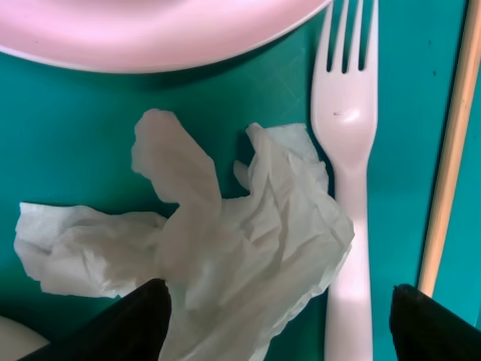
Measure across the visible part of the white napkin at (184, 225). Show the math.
True span ≈ 7.7 cm
Edge pixels: (132, 154), (269, 341)
Span in pixels = √((269 − 132)² + (341 − 154)²) = 232 px
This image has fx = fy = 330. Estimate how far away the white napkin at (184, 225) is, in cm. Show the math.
Distance from the camera = focal length × true span / span in pixels = 330 × 7.7 / 232 = 11.0 cm
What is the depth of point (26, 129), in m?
0.109
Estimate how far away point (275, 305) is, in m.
0.095
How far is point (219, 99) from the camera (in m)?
0.116
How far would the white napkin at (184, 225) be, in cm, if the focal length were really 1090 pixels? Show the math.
Distance from the camera = focal length × true span / span in pixels = 1090 × 7.7 / 232 = 36.2 cm
